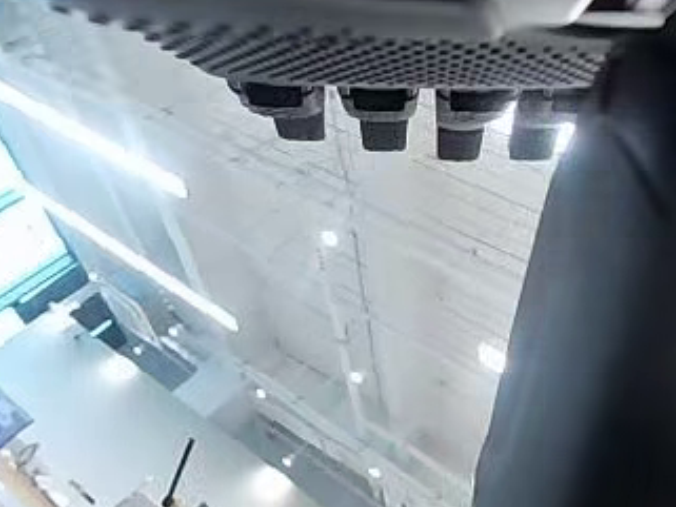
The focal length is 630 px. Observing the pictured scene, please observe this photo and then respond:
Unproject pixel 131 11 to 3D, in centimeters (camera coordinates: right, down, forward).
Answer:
(-1.8, -2.2, 5.9)

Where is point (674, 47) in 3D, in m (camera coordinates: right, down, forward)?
(0.027, -0.017, 0.047)

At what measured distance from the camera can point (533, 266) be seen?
0.064 meters

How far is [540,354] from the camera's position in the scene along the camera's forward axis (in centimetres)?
5.7

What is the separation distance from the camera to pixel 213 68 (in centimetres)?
8.4

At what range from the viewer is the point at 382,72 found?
7.9 centimetres

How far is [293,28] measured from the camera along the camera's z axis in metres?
0.061

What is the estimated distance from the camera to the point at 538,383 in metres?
0.057

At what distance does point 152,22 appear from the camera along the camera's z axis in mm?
62

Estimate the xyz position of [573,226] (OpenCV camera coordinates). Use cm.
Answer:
(2.1, -0.3, 5.4)

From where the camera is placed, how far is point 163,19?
0.199 ft

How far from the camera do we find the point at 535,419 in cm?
5.8
